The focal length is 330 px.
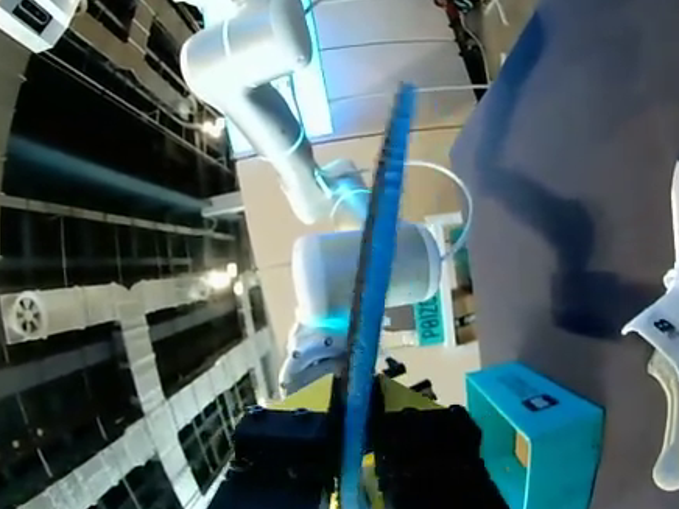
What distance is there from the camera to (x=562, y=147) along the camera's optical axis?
40.8 centimetres

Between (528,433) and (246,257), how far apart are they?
7.017m

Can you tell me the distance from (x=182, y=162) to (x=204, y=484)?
20.824ft

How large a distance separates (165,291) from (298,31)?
19.062 ft

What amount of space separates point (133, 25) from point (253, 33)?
6139 millimetres

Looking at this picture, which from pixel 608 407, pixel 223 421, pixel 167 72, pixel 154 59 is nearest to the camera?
pixel 608 407

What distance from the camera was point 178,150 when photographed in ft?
18.745

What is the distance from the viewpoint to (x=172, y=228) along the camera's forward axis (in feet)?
18.771

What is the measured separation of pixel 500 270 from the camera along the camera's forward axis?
761mm

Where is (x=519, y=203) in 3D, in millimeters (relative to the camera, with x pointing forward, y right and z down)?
(603, 371, -106)

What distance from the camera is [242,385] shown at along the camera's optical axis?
22.758ft

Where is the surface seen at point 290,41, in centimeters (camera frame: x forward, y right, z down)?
(36.1, -6.7, -27.7)

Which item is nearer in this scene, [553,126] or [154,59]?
[553,126]

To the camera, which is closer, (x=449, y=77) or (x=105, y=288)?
(x=449, y=77)

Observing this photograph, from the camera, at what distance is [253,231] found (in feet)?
7.607

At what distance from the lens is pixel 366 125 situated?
215.0 centimetres

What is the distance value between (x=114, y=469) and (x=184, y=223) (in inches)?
186.74

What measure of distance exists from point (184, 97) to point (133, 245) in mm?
3136

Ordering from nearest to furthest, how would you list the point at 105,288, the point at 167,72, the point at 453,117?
1. the point at 453,117
2. the point at 105,288
3. the point at 167,72

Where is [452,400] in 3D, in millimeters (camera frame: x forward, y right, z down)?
(2547, 967, 1281)

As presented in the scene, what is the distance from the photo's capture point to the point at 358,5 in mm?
2151

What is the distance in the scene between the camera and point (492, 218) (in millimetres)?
763

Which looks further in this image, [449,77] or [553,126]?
[449,77]
